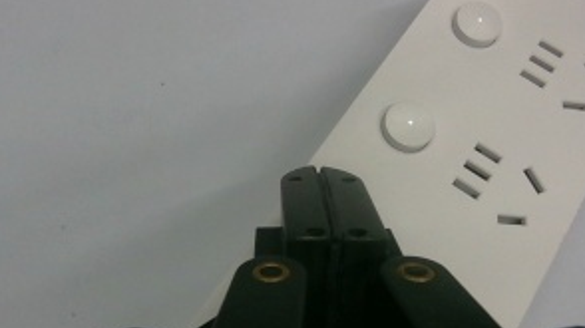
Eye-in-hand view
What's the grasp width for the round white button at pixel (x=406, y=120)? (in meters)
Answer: 0.014 meters.
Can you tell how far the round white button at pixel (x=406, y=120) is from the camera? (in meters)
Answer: 0.120 meters.
